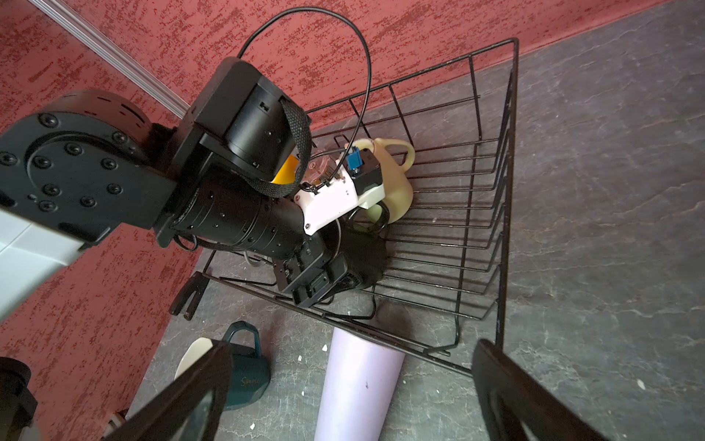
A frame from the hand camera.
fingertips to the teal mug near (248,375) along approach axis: 6.3 in
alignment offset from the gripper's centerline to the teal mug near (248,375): left 5.7 in / down 10.4 in
